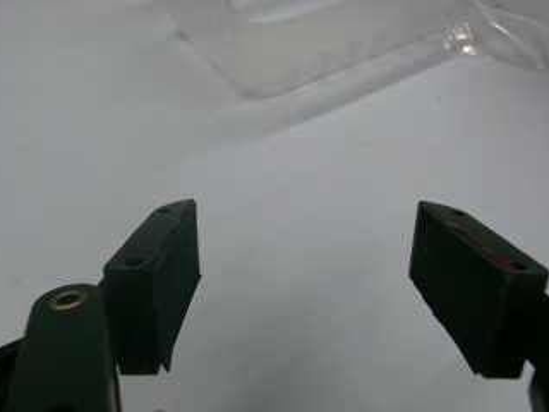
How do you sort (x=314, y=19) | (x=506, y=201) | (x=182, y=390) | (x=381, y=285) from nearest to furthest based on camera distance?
(x=182, y=390) → (x=381, y=285) → (x=506, y=201) → (x=314, y=19)

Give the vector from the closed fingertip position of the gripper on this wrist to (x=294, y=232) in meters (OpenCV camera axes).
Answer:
(0.000, 0.006, 0.061)

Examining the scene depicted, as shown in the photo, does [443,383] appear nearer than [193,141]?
Yes

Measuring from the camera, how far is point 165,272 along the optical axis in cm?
7.5

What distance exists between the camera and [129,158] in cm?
20.1

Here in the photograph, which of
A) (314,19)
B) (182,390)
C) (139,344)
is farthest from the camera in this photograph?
(314,19)

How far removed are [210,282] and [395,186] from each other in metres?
0.106

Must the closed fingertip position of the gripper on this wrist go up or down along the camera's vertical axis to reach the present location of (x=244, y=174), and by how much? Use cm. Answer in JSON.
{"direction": "up", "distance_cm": 2.3}

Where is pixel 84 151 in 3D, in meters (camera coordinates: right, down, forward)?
(-0.105, -0.030, 0.203)

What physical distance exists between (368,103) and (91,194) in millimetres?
170

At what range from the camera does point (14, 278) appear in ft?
0.508

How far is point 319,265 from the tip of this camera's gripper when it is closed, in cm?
5.5

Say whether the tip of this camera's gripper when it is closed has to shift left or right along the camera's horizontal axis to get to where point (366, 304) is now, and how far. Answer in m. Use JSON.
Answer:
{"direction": "right", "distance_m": 0.029}

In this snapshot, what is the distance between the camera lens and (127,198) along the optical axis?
0.184 m

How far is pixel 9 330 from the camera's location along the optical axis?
141 mm

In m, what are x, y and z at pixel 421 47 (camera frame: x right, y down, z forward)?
(0.111, -0.121, 0.282)

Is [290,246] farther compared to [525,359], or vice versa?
[290,246]

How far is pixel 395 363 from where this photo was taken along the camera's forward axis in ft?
0.452

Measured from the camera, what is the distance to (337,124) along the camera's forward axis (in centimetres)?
22.3

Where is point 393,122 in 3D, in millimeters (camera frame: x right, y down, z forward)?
(72, -50, 226)

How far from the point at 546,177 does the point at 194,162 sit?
0.189m

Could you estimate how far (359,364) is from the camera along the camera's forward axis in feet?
0.448

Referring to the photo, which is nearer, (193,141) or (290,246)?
(290,246)

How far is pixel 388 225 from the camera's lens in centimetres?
17.7

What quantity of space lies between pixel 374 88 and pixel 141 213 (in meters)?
0.169

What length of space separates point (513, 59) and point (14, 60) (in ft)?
1.194

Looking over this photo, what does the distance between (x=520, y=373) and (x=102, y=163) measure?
197mm
